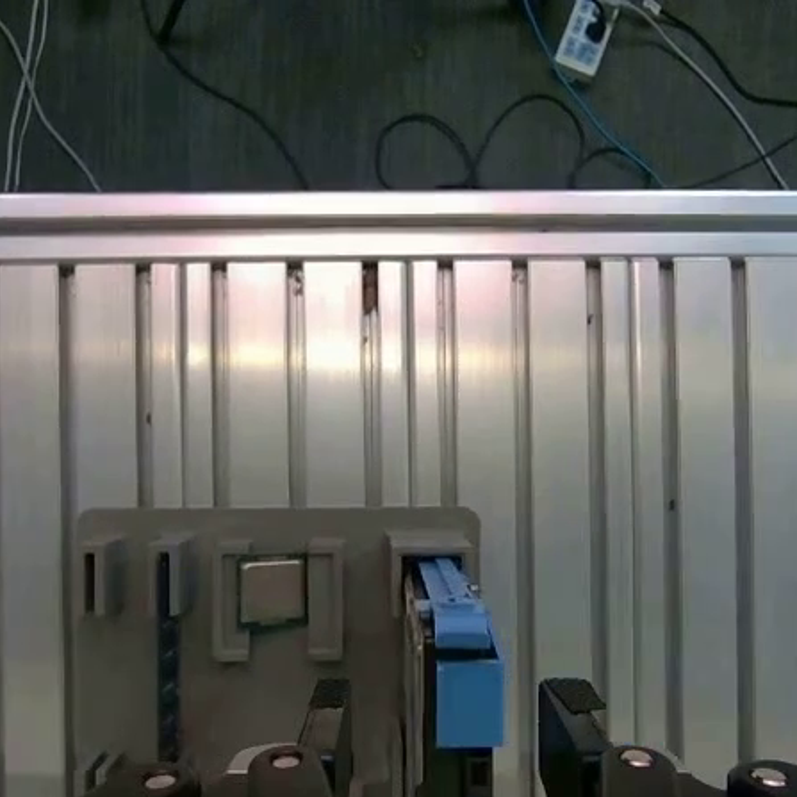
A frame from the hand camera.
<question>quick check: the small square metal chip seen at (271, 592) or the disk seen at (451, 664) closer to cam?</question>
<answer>disk</answer>
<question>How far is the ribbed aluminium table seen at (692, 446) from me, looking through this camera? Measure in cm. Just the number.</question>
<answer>38.1</answer>
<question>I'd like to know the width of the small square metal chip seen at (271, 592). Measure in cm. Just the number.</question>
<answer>3.3</answer>
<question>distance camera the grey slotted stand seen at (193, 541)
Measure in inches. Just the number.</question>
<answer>14.2</answer>
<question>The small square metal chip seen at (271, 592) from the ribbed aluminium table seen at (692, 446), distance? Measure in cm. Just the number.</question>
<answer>23.5</answer>
